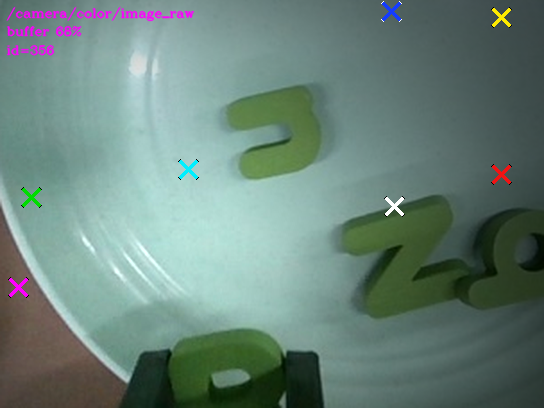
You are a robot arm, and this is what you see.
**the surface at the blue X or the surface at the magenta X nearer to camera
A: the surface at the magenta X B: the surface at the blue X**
B

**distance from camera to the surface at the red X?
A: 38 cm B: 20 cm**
B

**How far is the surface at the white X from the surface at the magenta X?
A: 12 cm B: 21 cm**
A

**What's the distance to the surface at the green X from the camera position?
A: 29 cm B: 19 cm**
B

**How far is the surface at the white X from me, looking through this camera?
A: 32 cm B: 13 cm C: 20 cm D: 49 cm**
C

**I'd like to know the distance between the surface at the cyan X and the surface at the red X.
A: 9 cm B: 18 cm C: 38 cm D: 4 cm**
A

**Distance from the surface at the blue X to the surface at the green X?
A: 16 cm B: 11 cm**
B

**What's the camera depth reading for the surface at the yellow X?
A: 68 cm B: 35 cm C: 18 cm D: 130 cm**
C

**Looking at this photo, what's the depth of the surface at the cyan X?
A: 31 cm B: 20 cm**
B

